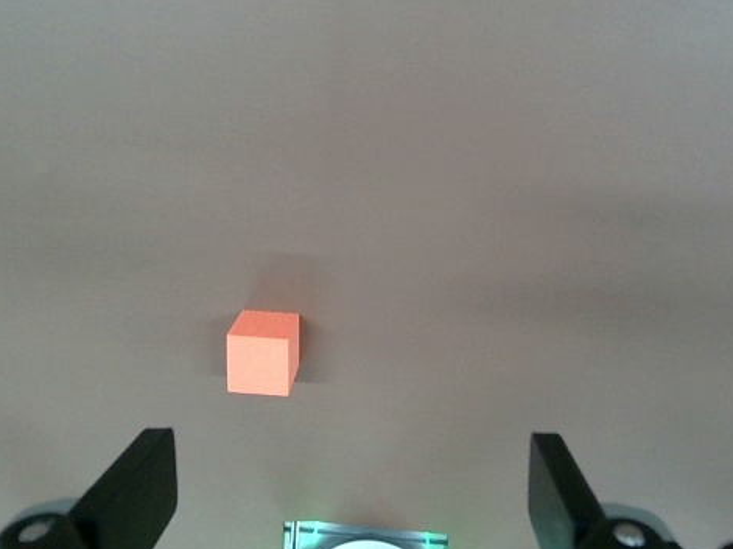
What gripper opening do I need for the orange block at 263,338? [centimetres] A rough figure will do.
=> 7 cm
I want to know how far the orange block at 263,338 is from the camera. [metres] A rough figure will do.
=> 0.58 m
